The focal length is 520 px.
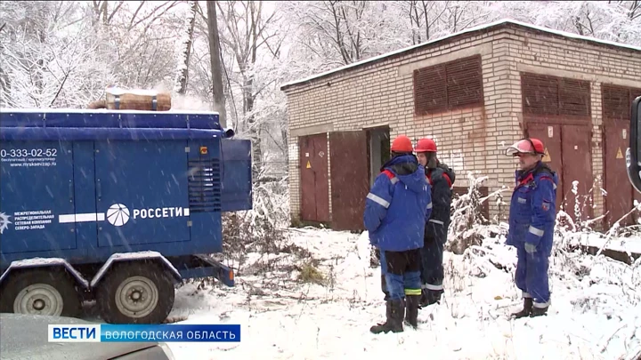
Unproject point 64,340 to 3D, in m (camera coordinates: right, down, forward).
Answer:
(-1.07, 0.67, 2.16)

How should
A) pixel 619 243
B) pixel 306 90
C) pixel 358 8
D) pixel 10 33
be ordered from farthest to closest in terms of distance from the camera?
pixel 358 8 > pixel 10 33 > pixel 306 90 > pixel 619 243

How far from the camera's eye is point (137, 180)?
18.3ft

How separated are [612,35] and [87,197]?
17984mm

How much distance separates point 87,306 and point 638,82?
11028mm

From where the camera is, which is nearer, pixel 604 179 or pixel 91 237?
pixel 91 237

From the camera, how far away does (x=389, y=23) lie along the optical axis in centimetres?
2128

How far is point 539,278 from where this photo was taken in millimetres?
4992

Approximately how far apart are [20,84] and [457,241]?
40.9 feet

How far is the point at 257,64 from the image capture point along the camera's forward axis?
26.4 metres

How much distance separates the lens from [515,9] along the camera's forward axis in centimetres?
2025

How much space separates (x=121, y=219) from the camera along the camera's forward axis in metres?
5.51

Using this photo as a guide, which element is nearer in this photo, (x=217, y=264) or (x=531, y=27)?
(x=217, y=264)

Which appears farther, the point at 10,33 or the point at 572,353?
the point at 10,33

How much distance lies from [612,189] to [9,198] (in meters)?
10.2

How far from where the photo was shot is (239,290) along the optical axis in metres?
6.97

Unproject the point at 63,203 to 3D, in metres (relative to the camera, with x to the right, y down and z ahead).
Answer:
(-2.63, 0.24, 5.30)

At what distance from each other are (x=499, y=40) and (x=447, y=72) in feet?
3.92

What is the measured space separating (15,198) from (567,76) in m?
8.99

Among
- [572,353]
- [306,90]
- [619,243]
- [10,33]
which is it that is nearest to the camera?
[572,353]

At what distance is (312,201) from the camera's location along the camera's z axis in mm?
13016

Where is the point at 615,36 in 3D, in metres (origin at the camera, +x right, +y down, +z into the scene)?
(9.96, -4.87, 17.47)

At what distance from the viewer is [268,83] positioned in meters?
26.0
